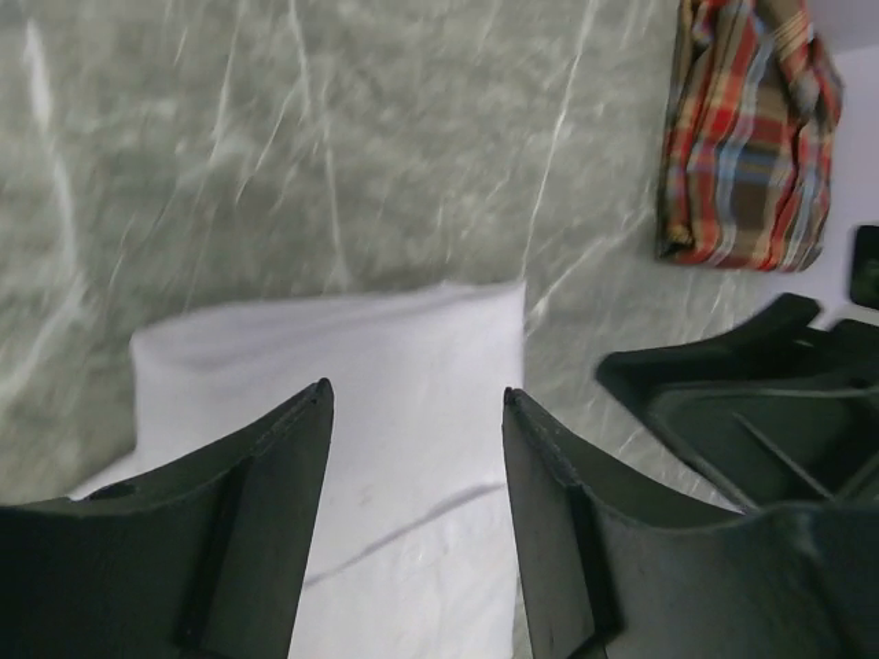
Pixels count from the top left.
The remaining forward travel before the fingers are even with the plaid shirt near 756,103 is 331 mm.
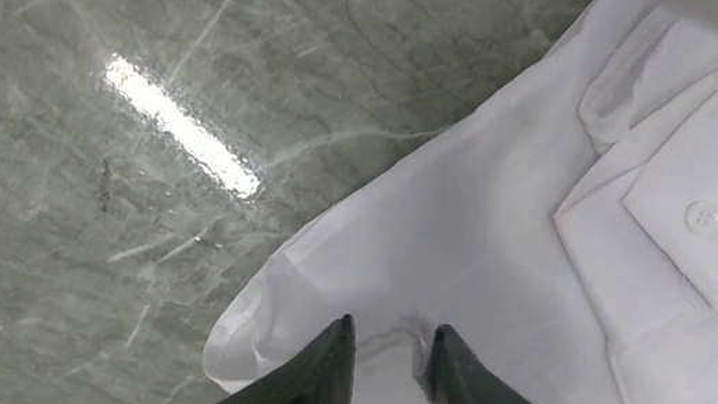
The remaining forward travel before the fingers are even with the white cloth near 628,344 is 23 mm.
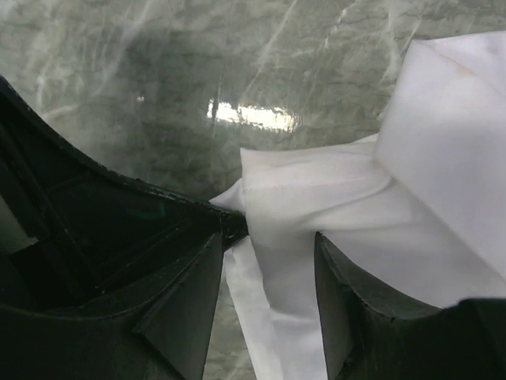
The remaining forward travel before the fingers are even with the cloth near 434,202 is 11 mm.
